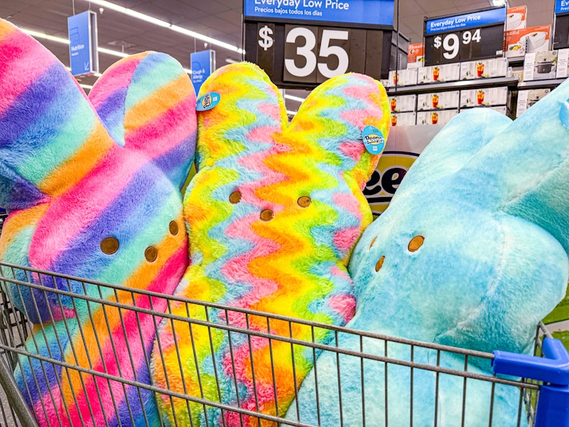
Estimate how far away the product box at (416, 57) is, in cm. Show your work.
Edge pixels: (415, 43), (415, 67)
True size ≈ 28.8 cm
Size in the image = 67 - 43 = 24 px
Focal length ≈ 420 px
Depth = focal length · true size / size in the image = 420 · 28.8 / 24 = 504.0 cm
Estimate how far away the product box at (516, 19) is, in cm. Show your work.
Edge pixels: (516, 6), (516, 29)
True size ≈ 22.7 cm
Size in the image = 29 - 6 = 23 px
Depth = focal length · true size / size in the image = 420 · 22.7 / 23 = 414.5 cm
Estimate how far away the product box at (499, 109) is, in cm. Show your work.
Edge pixels: (489, 107), (506, 107)
True size ≈ 11.7 cm
Size in the image = 506 - 489 = 17 px
Depth = focal length · true size / size in the image = 420 · 11.7 / 17 = 289.1 cm
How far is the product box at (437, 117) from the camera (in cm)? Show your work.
Edge pixels: (416, 117), (457, 114)
True size ≈ 29.8 cm
Size in the image = √((457 - 416)² + (117 - 114)²) = 41 px
Depth = focal length · true size / size in the image = 420 · 29.8 / 41 = 305.3 cm
